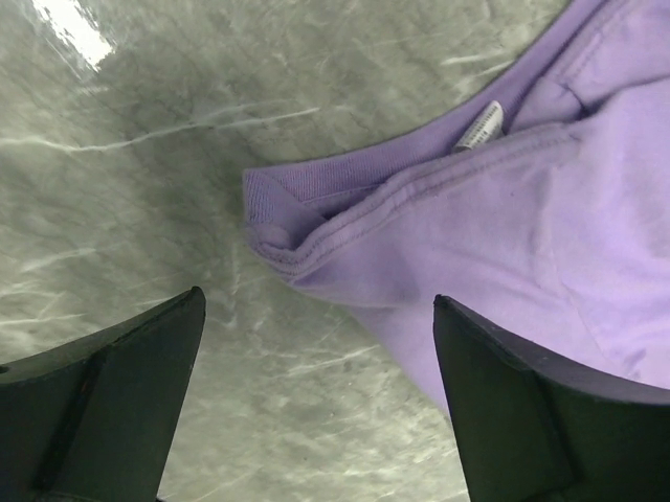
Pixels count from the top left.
Query: Would the white label need to be nudged right or left to be horizontally centred in the image?
Result: left
Query: Which way should the gripper move sideways to get away from the purple cloth at (540, 225), left or right?
Result: left
Query: In the camera image, is the white label up or down from the purple cloth at (540, 225)?
Result: up
